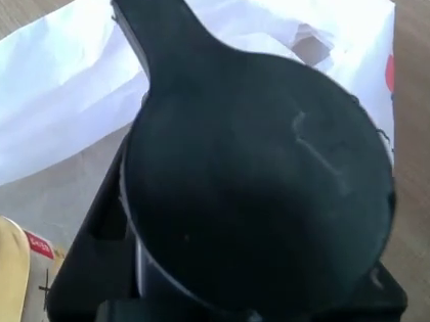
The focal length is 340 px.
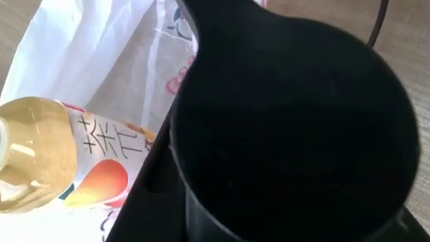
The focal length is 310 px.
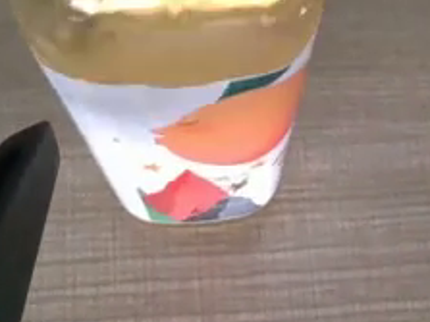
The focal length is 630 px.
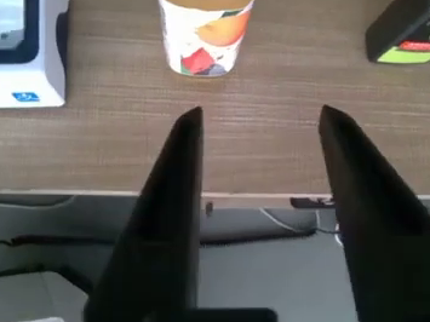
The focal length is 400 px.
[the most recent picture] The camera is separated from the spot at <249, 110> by 35.7 centimeters.
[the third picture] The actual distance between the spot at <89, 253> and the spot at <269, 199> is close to 7.0 centimeters.
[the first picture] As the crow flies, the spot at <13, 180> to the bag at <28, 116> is 4.9 centimeters.
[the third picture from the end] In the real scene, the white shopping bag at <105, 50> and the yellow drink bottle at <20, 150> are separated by 19.1 centimeters, point to point.
